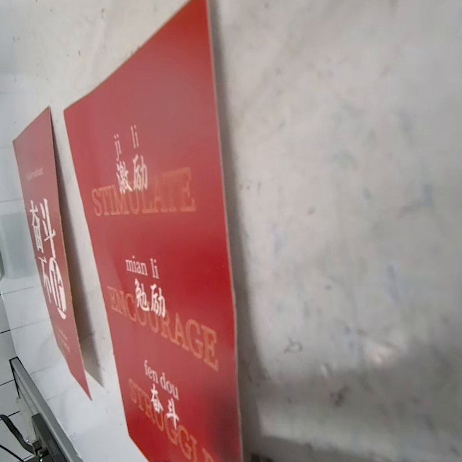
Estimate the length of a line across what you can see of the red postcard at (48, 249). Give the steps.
Real size ≈ 13.5 cm
Opposite edges: (31, 122), (63, 355)
Size in pixels = √((63 - 31)² + (355 - 122)²) = 235 px
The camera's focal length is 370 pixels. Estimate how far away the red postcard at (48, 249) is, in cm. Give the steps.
Distance from the camera = focal length × real size / size in pixels = 370 × 13.5 / 235 = 21.3 cm
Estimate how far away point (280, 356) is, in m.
0.08
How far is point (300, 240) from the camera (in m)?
0.07
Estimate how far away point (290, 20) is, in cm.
6.1
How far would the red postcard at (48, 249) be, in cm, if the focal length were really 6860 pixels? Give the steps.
Distance from the camera = focal length × real size / size in pixels = 6860 × 13.5 / 235 = 394.1 cm
